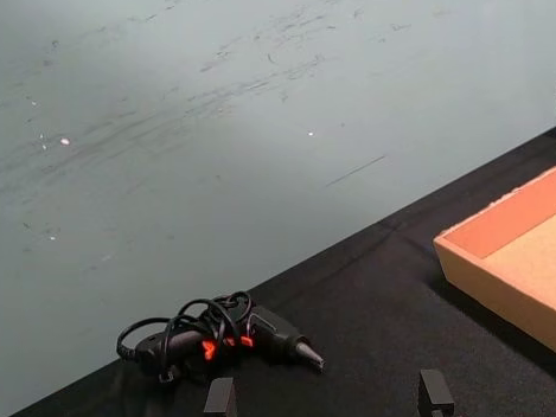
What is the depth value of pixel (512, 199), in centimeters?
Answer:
35.4 cm
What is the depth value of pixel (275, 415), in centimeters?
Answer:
31.2 cm
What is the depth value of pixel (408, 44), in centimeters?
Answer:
71.7 cm
